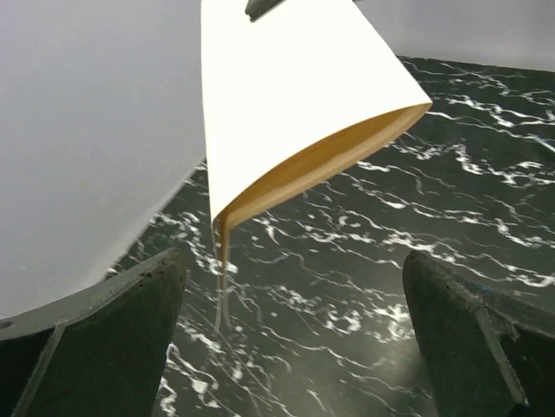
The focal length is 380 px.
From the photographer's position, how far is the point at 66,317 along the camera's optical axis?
0.083 metres

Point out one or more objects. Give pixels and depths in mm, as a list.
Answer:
- letter [294,95]: 104 mm

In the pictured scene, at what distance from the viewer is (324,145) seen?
91 mm

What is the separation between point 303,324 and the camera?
0.462 metres

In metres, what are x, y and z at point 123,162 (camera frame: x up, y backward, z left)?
(0.071, -0.600, 0.239)

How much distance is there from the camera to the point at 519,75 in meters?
0.613

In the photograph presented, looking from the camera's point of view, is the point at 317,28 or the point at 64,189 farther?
the point at 64,189

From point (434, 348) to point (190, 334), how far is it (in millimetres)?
436

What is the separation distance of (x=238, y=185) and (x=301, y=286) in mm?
415

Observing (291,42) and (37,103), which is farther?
(37,103)

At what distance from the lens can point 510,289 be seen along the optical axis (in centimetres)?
41.4

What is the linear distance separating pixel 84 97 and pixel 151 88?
10.6cm

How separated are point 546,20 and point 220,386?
733 mm

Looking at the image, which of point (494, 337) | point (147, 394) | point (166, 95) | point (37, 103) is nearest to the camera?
point (494, 337)

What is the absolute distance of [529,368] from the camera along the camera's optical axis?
6.6 cm

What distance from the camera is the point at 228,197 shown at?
9.7cm

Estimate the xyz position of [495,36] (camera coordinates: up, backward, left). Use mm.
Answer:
(306, -641, -388)

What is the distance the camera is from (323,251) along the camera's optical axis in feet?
1.693
